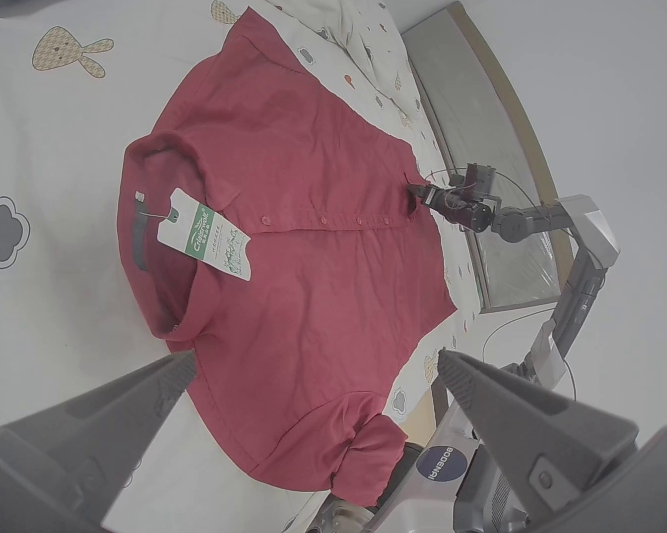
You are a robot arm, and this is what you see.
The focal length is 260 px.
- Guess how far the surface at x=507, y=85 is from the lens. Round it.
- About 0.83 meters
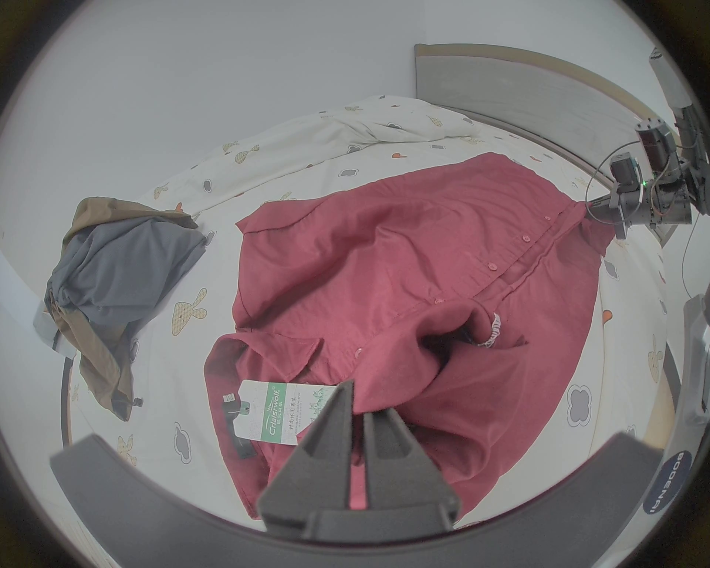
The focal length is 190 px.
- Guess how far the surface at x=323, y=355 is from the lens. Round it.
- About 0.17 meters
